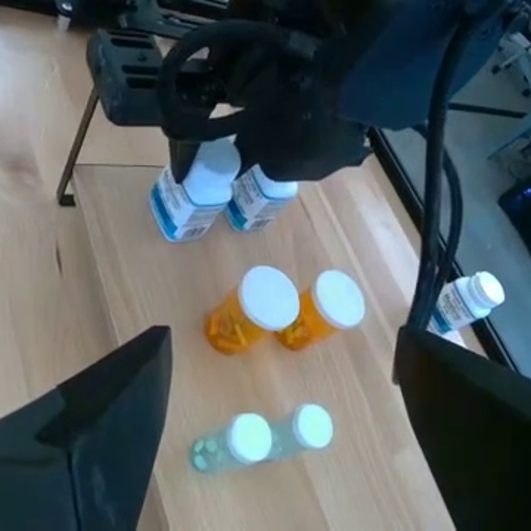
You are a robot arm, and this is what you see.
**If the arm picks up objects in order from the right of the image to the left, which does it grab first, the white-capped bottle at pixel (186,204) or the round white cap at pixel (337,294)?**
The round white cap

**In a horizontally flipped copy of this image, which side of the white-capped bottle at pixel (186,204) would the round white cap at pixel (337,294) be on, right or left?**
Left

